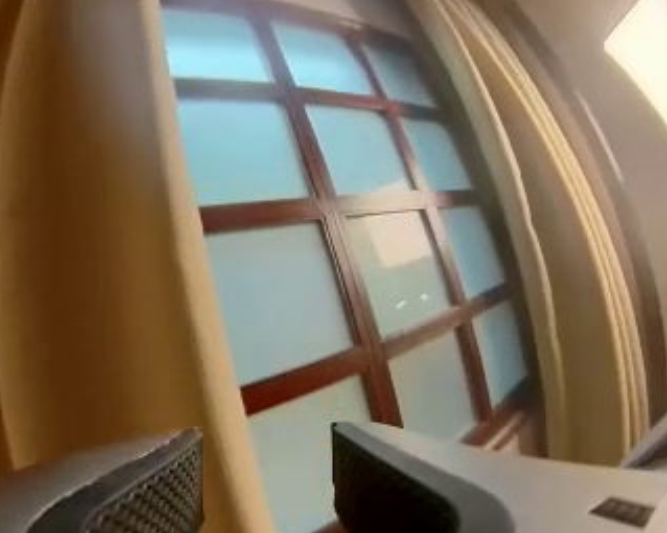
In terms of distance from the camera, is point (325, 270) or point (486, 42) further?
point (486, 42)

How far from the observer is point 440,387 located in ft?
1.981

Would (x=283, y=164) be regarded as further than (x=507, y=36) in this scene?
No

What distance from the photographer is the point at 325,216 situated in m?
0.539

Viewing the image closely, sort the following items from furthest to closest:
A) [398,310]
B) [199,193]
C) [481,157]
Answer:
[481,157] > [398,310] > [199,193]

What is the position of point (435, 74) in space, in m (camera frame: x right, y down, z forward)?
(0.334, -0.586, 0.895)

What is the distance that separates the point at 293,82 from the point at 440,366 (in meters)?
0.642

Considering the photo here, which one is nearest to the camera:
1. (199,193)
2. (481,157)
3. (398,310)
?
(199,193)

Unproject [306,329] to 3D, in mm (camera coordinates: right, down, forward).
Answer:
(-39, 94, 467)

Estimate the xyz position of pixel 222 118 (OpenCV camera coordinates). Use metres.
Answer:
(-0.178, -0.252, 0.477)

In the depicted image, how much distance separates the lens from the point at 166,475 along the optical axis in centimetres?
6.7

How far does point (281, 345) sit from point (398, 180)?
1.458 ft

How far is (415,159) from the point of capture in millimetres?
741

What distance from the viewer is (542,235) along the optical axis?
740 millimetres

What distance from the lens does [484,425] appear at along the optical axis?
65.4 cm

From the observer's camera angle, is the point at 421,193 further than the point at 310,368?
Yes

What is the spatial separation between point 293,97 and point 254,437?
60.1cm

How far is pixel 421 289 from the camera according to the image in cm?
63.5

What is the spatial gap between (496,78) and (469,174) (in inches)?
10.70

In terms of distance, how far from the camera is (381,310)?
0.560 meters

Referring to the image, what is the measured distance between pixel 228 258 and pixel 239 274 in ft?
0.092

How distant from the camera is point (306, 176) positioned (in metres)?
0.541

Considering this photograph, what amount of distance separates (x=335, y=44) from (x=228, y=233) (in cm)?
61.6
